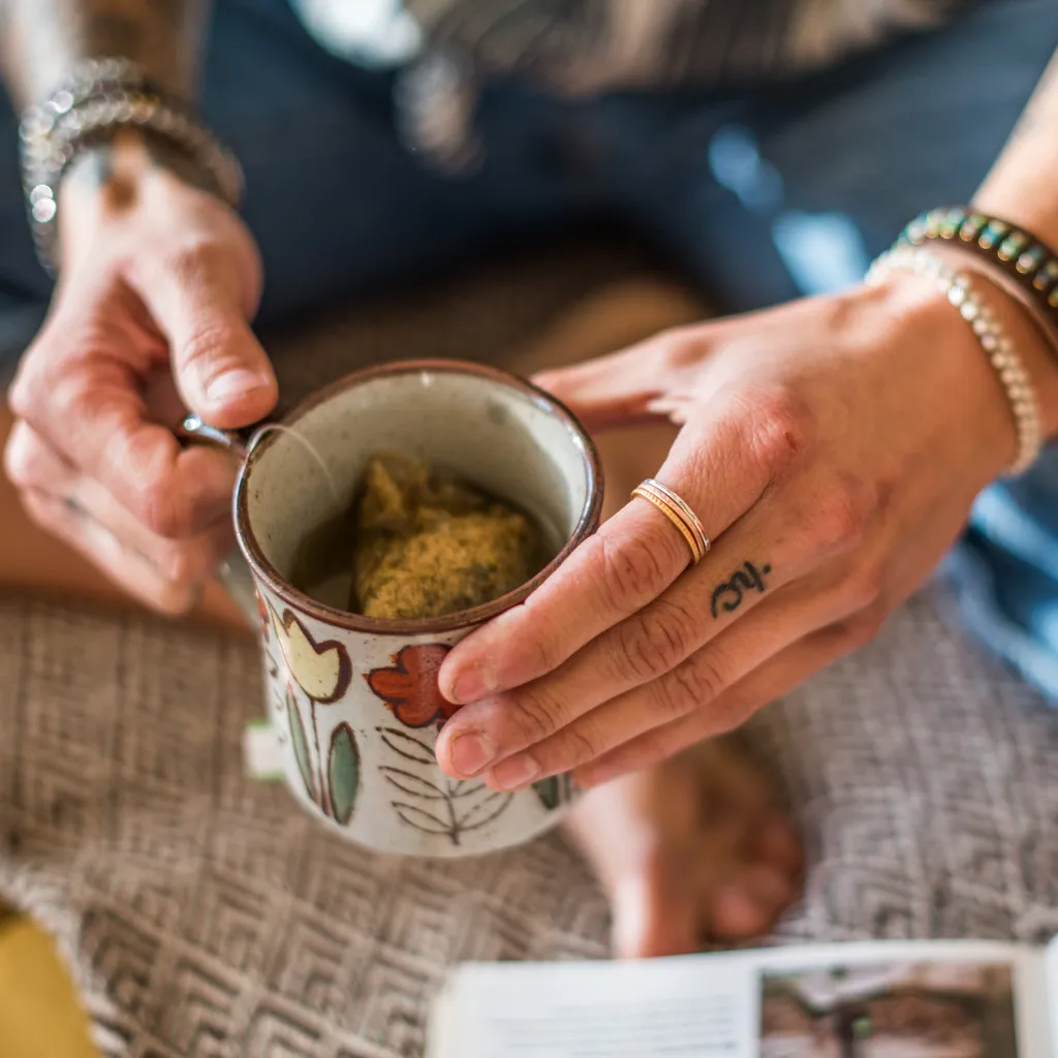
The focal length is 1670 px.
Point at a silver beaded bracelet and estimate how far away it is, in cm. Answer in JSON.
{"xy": [985, 337], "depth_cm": 43.0}
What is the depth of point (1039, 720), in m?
0.538
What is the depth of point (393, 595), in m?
0.380
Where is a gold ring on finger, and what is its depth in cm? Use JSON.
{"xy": [676, 516], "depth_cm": 36.3}
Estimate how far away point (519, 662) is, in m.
0.350
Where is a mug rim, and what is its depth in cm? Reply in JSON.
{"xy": [446, 618], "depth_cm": 34.9}
